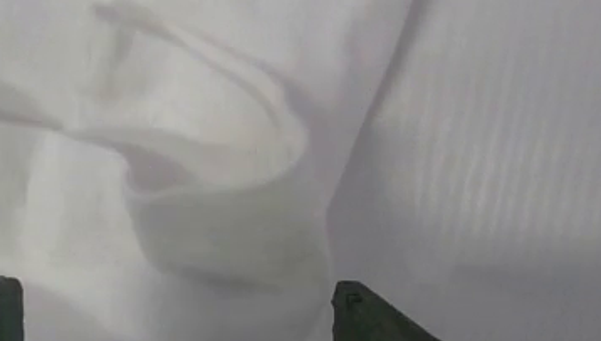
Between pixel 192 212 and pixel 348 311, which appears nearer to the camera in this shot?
pixel 348 311

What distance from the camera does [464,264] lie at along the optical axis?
17.6cm

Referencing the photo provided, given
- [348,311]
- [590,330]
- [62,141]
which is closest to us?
[348,311]

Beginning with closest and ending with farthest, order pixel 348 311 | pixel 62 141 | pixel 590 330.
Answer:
pixel 348 311 < pixel 590 330 < pixel 62 141

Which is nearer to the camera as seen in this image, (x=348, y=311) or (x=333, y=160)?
(x=348, y=311)

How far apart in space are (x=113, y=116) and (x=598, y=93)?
0.117 metres

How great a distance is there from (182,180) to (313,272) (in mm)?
41

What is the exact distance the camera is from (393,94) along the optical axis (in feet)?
0.587

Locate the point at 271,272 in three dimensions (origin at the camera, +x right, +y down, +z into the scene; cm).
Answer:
(-0.8, 2.6, 18.4)

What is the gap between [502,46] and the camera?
0.175 m

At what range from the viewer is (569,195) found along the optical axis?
172mm

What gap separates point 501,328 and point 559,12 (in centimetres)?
7.3

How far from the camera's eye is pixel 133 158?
19.0 cm

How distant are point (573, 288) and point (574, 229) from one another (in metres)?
0.013

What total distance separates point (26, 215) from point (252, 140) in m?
0.068

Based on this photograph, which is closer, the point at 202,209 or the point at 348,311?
the point at 348,311

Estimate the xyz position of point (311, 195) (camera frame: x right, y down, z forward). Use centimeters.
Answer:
(0.2, 0.6, 18.2)

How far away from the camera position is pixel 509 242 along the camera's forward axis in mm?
174

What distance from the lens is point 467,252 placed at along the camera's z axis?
0.577ft

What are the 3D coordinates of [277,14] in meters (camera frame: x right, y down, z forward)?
(-0.006, -0.039, 0.184)

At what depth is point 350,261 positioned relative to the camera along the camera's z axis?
0.592 ft

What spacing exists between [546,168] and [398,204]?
0.033 m

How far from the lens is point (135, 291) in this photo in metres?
0.190
